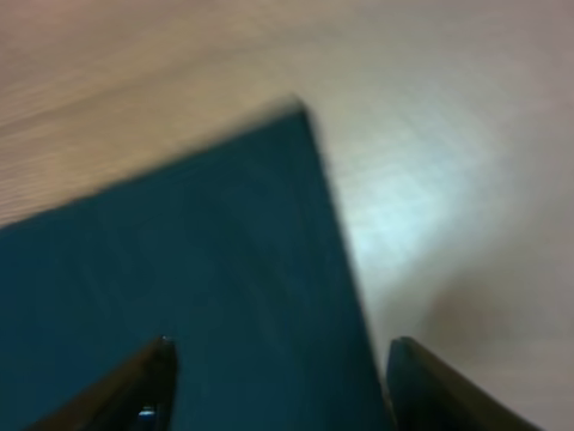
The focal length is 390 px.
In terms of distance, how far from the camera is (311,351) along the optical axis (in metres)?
0.231

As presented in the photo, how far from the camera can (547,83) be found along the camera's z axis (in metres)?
0.203

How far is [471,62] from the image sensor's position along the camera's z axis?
0.216 metres

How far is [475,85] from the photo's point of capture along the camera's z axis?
0.214 meters

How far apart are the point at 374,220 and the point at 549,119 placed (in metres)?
0.103

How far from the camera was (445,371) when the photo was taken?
7.3 cm

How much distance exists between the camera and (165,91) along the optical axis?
0.283 m

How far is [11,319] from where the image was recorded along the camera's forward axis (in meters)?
0.312

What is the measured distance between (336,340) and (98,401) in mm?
181

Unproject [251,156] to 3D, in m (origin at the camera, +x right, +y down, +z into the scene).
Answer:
(-0.023, -0.039, 0.254)

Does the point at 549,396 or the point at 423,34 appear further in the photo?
the point at 423,34

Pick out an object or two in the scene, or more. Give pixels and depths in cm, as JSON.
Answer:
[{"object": "black shirt", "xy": [141, 263], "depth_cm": 27.5}]

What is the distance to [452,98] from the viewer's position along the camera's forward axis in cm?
21.8

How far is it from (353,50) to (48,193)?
26.1cm

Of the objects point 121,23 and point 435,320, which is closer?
point 435,320

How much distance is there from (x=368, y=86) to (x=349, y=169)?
51 mm

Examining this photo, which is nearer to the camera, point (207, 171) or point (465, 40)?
point (465, 40)

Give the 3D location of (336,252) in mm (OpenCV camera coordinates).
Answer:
(29, 22, 231)
